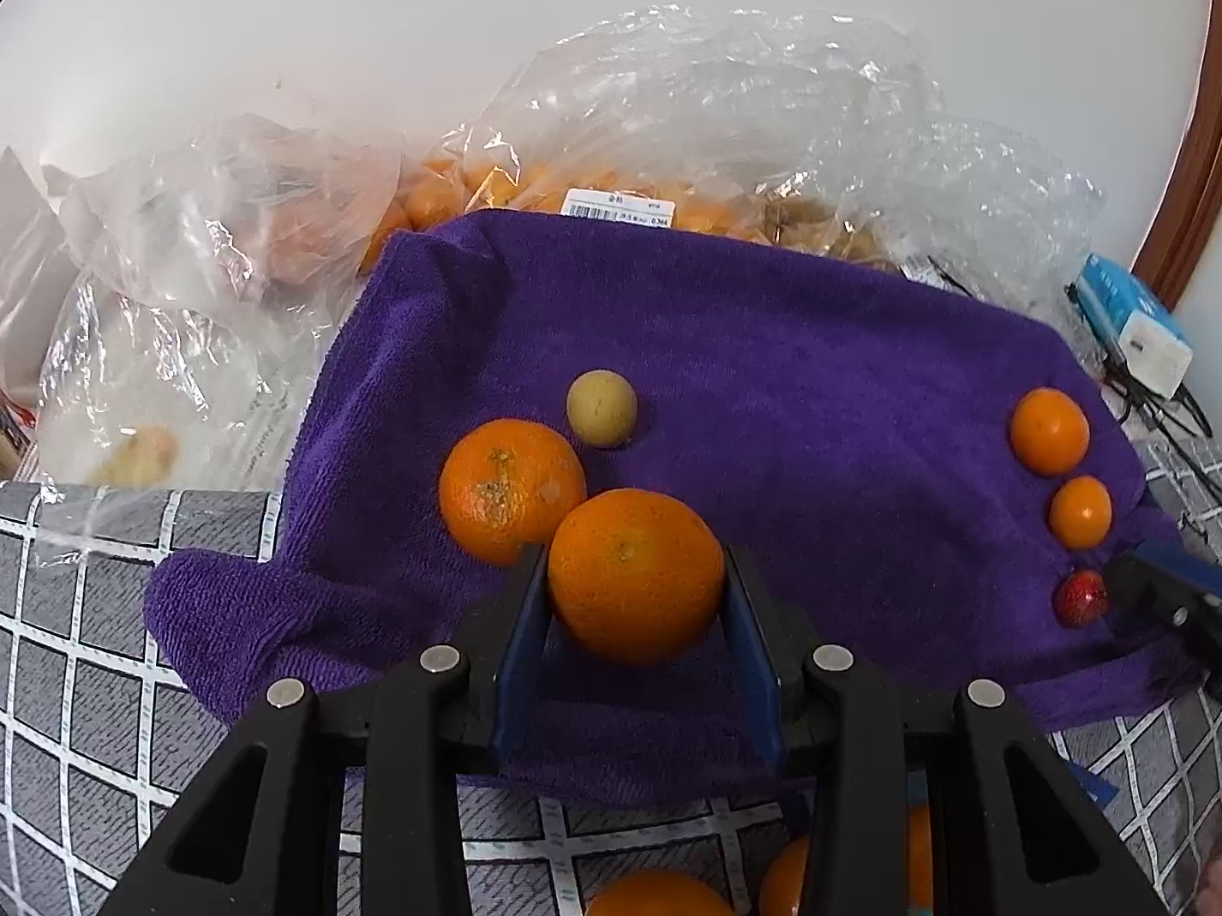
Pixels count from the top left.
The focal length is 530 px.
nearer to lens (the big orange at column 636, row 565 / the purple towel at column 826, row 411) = the big orange
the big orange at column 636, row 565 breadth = 36 millimeters
